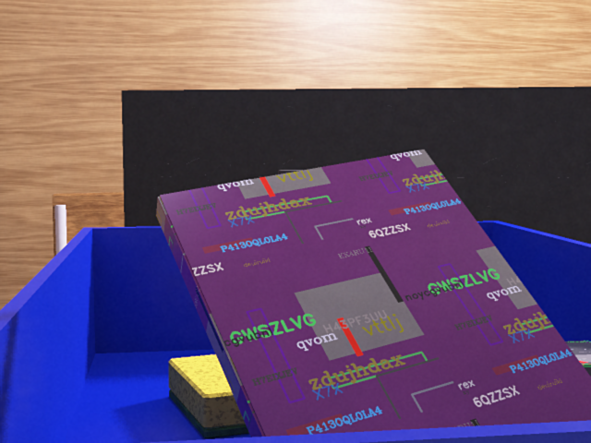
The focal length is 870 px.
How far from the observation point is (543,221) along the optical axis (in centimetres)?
116.3

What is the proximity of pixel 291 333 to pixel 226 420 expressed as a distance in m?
0.192

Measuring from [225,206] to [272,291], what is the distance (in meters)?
0.061

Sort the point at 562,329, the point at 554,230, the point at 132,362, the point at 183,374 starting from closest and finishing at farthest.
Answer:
1. the point at 183,374
2. the point at 562,329
3. the point at 132,362
4. the point at 554,230

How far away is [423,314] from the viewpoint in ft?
1.429

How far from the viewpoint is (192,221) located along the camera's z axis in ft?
1.485

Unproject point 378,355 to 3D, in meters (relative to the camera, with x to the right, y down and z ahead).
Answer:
(0.039, 0.064, 0.413)

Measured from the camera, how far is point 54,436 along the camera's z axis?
53.4cm

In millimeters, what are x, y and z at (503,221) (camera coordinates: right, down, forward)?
(278, -1, 1168)

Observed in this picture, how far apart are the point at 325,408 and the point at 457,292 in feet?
0.343

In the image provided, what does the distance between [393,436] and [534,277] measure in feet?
1.800

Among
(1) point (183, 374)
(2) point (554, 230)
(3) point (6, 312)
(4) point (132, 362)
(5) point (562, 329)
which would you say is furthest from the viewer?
(2) point (554, 230)

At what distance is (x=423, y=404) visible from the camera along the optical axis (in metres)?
0.398

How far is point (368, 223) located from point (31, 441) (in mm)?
209

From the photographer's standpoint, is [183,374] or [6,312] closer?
[6,312]

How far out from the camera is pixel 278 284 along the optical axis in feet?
1.420

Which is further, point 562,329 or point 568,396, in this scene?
point 562,329

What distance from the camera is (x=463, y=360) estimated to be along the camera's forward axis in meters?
0.420

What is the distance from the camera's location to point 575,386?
0.421 metres

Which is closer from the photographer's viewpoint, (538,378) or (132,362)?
(538,378)

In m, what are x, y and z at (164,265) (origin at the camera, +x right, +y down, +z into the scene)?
(-0.122, 0.041, 0.813)

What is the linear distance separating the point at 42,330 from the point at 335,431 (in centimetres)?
19.5

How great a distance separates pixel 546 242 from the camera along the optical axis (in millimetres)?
732
